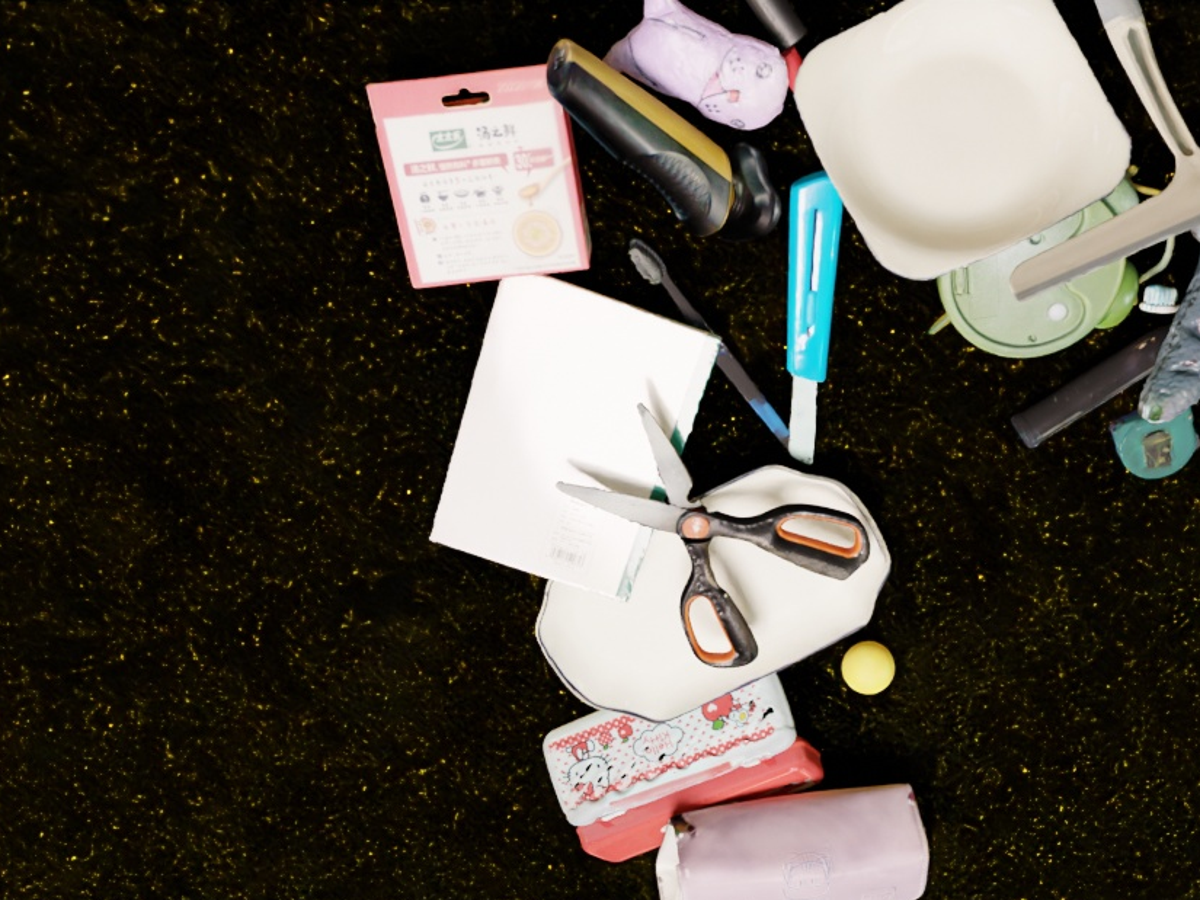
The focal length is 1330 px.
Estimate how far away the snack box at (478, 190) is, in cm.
81.7
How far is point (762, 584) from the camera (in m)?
0.97
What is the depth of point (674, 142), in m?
0.76
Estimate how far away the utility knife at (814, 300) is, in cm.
89.3
